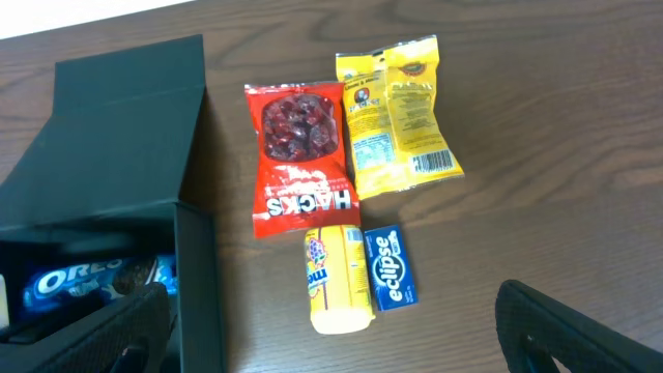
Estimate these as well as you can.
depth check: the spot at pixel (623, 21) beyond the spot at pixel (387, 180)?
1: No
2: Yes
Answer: 2
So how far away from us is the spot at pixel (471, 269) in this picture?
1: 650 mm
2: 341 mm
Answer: 2
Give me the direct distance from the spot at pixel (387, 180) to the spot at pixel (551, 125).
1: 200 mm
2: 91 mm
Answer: 1
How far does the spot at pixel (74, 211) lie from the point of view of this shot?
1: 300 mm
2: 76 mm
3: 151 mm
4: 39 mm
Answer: 1
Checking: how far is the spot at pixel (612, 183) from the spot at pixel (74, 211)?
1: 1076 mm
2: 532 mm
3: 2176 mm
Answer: 2
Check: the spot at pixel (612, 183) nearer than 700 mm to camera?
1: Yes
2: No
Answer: 1
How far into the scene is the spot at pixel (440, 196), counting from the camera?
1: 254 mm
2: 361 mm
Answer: 2
